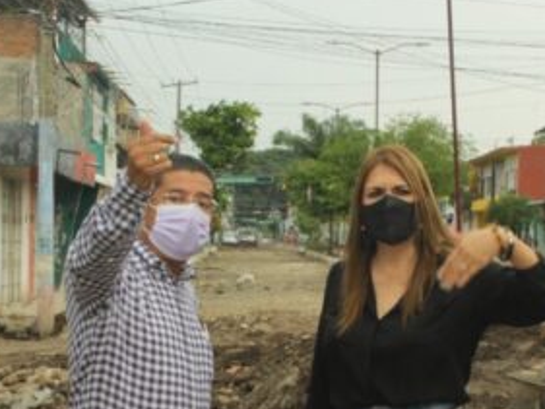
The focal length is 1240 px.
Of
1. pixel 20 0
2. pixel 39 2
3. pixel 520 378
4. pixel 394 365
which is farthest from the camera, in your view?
pixel 20 0

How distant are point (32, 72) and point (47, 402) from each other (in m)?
19.2

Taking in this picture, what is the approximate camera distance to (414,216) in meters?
3.17

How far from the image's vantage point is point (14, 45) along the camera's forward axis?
29.8 m

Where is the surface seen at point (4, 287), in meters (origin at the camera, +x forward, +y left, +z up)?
(23.27, 4.94, -1.56)

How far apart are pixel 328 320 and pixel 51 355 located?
507 inches

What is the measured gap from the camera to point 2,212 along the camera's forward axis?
23235 millimetres

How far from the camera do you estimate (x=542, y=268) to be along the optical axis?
3.08 m

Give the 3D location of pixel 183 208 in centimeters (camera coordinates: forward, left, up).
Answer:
(315, 22, -1)

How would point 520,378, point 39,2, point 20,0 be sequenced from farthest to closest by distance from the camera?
point 20,0 → point 39,2 → point 520,378

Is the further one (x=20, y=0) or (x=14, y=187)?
(x=20, y=0)

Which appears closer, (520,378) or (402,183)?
(402,183)

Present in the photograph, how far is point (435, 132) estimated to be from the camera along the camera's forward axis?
63830mm

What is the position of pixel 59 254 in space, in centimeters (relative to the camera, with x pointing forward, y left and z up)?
(3033, 513, -123)

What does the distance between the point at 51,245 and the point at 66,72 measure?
1336cm

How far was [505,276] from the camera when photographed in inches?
120

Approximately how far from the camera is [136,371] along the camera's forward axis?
3024mm

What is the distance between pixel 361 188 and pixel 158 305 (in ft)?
2.02

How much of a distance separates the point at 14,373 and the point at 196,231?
1058 centimetres

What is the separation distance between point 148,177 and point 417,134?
196 ft

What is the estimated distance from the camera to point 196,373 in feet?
10.3

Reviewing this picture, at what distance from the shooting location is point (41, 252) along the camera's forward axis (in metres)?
19.9

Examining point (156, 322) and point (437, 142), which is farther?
point (437, 142)
